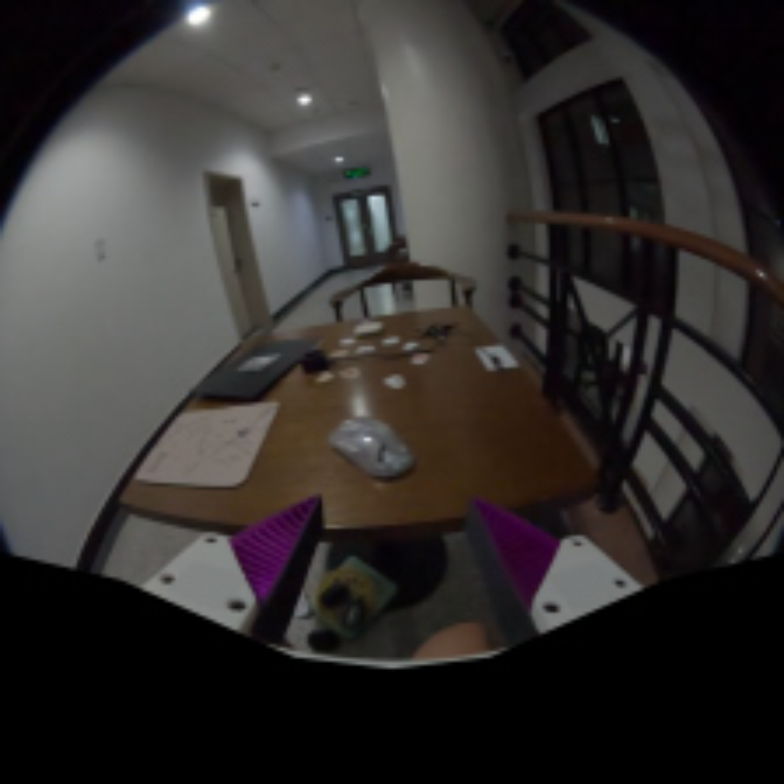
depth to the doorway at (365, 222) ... 620.8 cm
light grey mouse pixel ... (376, 449)
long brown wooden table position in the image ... (474, 439)
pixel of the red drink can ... No red drink can in view
